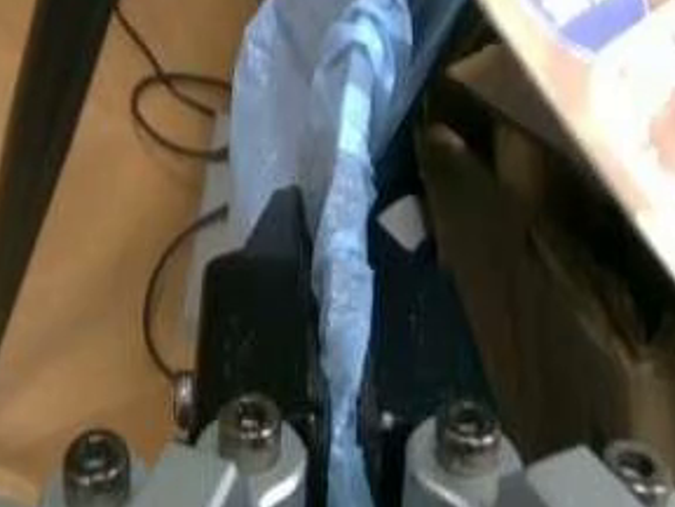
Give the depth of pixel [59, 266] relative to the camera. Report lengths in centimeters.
Around 85.8 cm.
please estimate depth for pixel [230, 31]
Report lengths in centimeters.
Roughly 112.6 cm.
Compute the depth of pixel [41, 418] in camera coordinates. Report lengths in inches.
Approximately 30.7 in.
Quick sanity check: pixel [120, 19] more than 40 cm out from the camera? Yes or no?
Yes.
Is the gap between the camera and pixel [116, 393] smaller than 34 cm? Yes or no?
No.
